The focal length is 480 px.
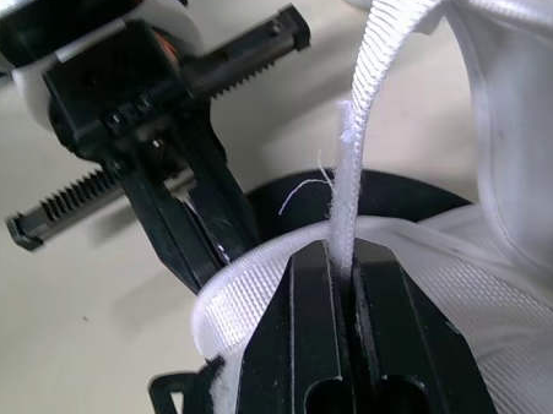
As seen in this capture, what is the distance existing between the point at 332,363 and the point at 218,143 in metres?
0.122

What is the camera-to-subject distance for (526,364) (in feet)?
0.309

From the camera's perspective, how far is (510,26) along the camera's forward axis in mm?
78

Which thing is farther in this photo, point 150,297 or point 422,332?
point 150,297

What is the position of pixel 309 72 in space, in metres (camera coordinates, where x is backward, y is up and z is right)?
(-0.226, 0.063, 0.016)

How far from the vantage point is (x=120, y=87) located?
0.142 m

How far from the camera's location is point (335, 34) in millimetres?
233

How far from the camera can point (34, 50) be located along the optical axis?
125mm

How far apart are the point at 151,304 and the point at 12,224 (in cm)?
5.6

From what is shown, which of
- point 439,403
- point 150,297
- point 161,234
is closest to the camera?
point 439,403

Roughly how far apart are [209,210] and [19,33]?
6.4 cm

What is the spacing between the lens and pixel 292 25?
0.153 metres

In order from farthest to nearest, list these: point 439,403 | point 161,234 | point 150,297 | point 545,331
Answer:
point 150,297, point 161,234, point 545,331, point 439,403

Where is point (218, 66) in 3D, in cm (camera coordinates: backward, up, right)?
(-15.4, 4.4, -1.8)

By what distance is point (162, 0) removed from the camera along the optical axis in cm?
15.9

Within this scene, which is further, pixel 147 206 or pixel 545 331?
pixel 147 206

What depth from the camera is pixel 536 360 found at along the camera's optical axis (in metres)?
0.095

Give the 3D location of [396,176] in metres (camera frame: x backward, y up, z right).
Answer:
(-0.177, 0.011, 0.045)

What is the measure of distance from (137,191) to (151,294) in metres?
0.052

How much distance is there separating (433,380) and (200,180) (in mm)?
103

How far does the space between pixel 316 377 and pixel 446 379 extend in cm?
1.7

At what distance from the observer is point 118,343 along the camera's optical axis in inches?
7.10

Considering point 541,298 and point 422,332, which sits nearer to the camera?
point 422,332
